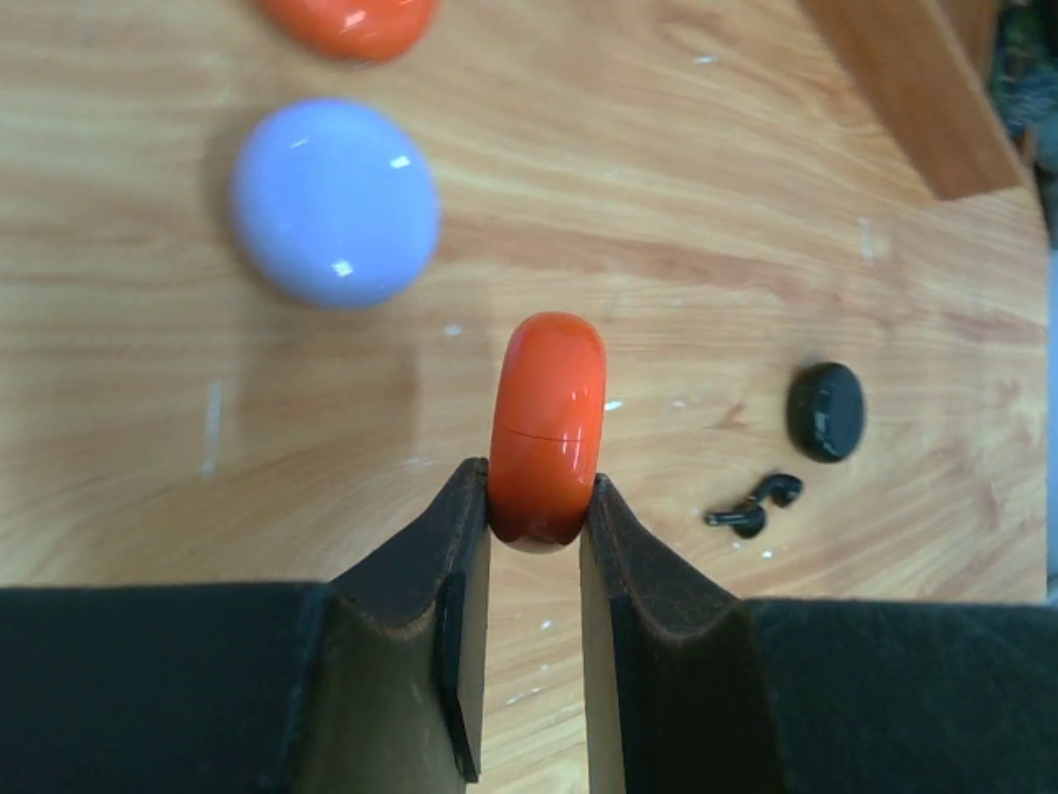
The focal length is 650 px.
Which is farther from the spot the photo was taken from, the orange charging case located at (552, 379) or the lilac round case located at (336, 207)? The lilac round case is more distant.
